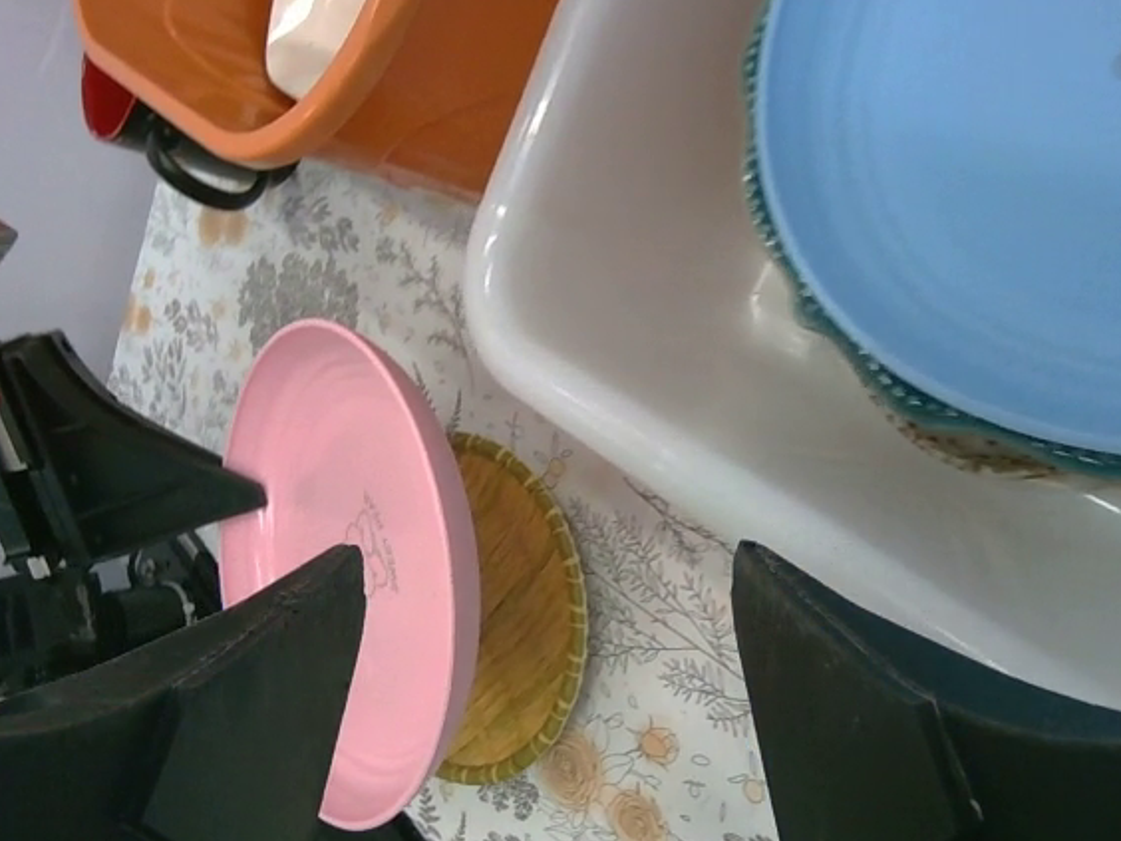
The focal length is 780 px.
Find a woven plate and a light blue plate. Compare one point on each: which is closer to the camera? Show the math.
Woven plate: at (529, 669), depth ≈ 37.8 cm
Light blue plate: at (972, 134), depth ≈ 18.9 cm
Compare the depths: 18.9 < 37.8
Answer: light blue plate
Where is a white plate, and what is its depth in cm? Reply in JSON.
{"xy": [627, 303], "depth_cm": 27.8}
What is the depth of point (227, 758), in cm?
8.8
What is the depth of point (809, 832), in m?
0.105
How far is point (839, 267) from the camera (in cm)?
19.6
